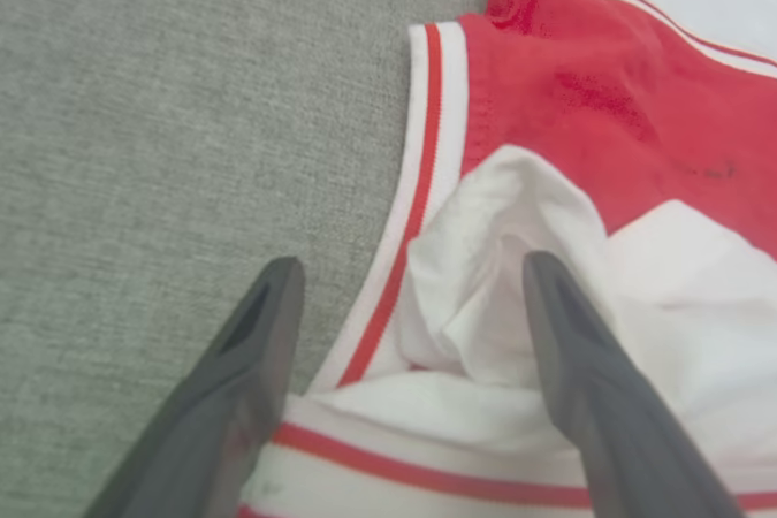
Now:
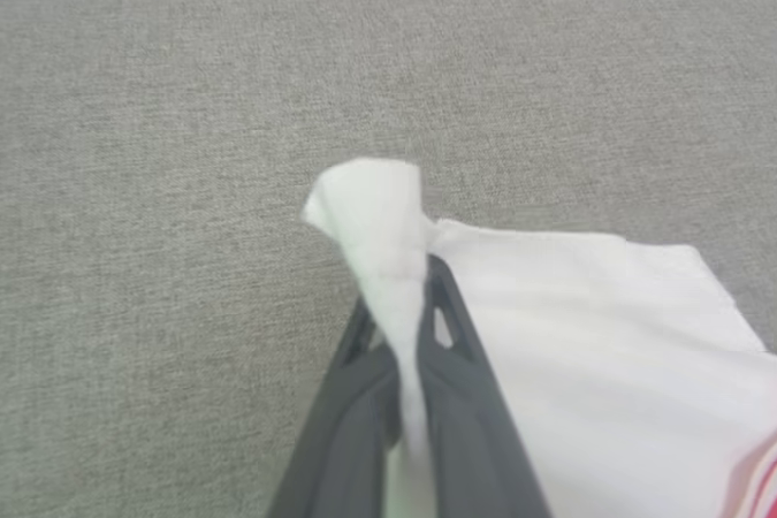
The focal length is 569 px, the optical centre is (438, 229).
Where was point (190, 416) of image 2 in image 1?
out of view
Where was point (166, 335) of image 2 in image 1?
out of view
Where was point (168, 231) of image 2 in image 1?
out of view
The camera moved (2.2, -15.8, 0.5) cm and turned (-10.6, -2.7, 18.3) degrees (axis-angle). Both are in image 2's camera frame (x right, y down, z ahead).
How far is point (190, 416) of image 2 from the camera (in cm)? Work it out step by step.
In image 1: out of view, so can't triangulate
Depth ≈ 15.8 cm
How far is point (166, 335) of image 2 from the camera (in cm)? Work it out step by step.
In image 1: out of view, so can't triangulate
Depth ≈ 16.7 cm
